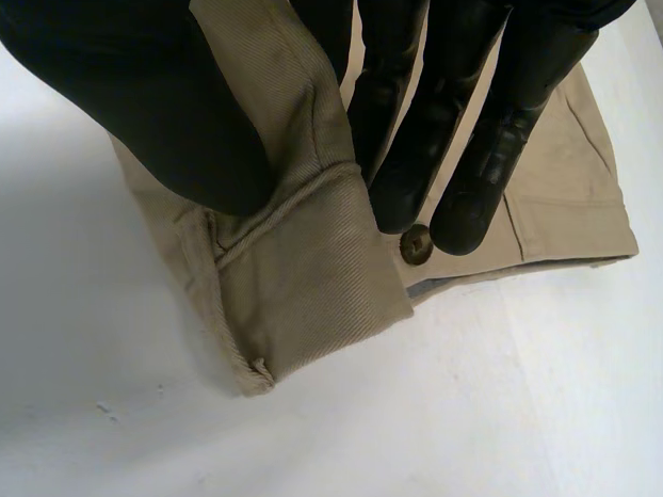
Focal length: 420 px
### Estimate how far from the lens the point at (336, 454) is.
6.3 inches

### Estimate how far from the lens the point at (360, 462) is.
6.5 inches

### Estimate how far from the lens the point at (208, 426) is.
5.4 inches

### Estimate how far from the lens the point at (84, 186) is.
5.3 inches

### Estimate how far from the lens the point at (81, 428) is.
4.8 inches

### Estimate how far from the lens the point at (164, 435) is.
5.1 inches

